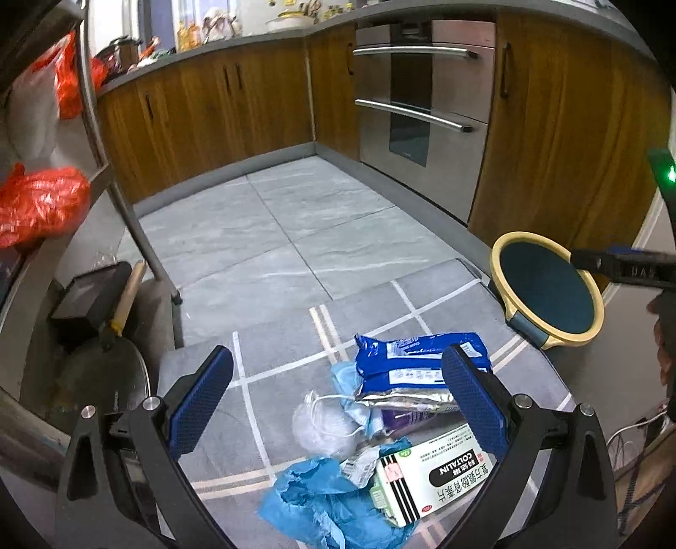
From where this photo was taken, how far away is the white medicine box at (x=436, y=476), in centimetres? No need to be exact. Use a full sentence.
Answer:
The distance between the lens and the white medicine box at (x=436, y=476) is 17 cm.
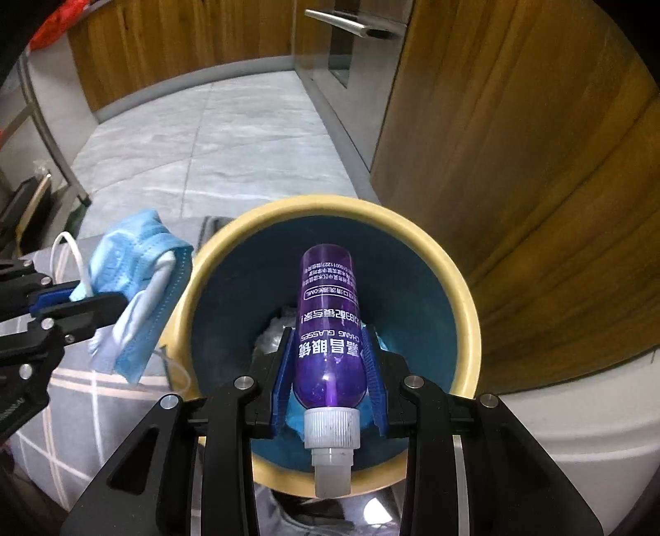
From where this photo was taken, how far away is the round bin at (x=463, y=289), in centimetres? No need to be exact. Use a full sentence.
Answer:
The distance between the lens and the round bin at (x=463, y=289) is 21 cm.
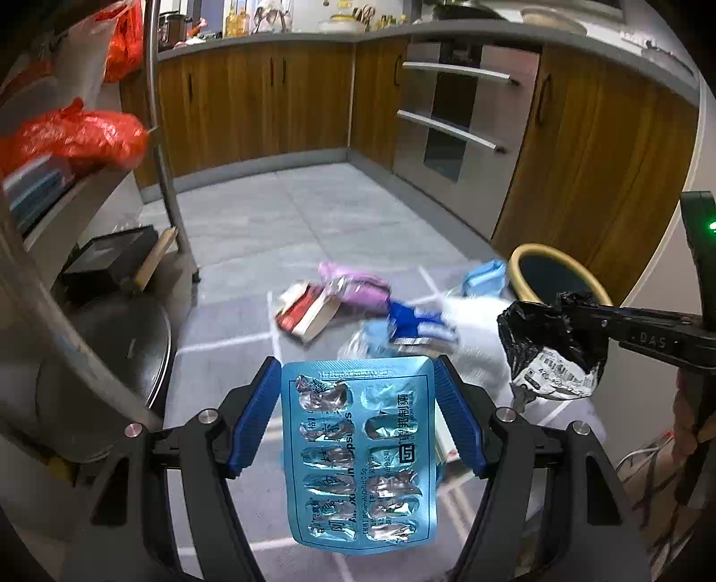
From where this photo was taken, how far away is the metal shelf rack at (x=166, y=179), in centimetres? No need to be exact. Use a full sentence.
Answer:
The distance between the lens and the metal shelf rack at (x=166, y=179) is 50 cm.
